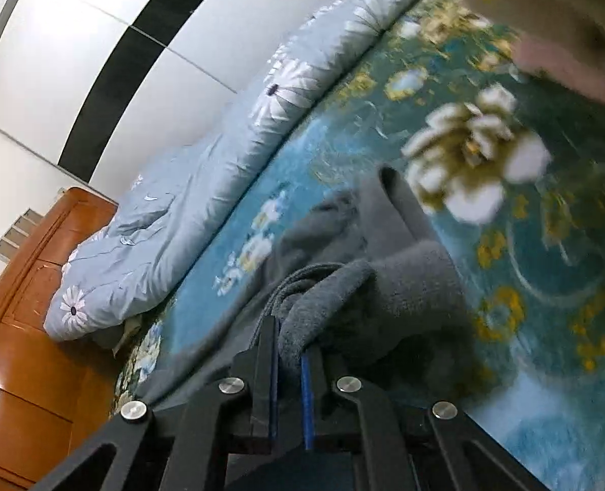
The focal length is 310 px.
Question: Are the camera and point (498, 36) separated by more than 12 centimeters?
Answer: Yes

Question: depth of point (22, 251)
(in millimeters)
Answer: About 995 millimeters

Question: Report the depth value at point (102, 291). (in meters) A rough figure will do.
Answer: About 0.82 meters

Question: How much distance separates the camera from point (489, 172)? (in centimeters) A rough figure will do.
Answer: About 22 centimeters

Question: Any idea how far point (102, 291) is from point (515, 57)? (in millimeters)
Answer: About 1072 millimeters

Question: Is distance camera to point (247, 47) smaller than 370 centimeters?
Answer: Yes

